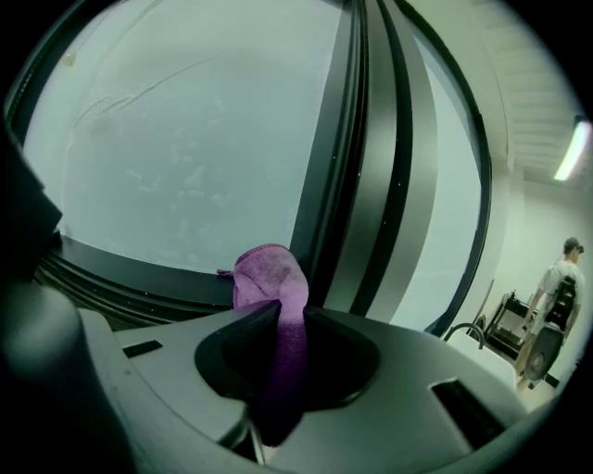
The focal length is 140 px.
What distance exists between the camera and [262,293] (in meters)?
0.111

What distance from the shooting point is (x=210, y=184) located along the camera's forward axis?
0.127 meters

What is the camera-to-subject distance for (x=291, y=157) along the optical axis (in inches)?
5.70

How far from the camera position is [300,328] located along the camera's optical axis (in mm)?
97

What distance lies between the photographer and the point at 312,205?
0.405 feet

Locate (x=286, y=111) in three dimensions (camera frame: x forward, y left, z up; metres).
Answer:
(0.128, 0.012, 0.142)

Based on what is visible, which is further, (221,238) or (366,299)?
(221,238)

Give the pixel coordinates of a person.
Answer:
[556,296]

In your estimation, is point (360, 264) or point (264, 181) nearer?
point (360, 264)

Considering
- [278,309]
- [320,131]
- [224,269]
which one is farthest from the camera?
[224,269]

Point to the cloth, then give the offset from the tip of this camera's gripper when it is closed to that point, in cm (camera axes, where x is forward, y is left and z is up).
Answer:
[269, 278], offset (0.6, 1.6, 1.8)

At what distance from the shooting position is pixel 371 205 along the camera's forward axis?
0.288ft

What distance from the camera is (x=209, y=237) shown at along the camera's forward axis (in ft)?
0.457

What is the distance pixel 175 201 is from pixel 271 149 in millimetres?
116

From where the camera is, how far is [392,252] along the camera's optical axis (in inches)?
3.91

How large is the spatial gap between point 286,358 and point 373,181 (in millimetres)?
145

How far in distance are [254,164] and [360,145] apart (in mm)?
105

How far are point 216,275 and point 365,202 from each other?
17.0 centimetres

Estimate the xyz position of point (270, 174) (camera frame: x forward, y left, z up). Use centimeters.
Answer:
(14.3, 2.9, 6.7)
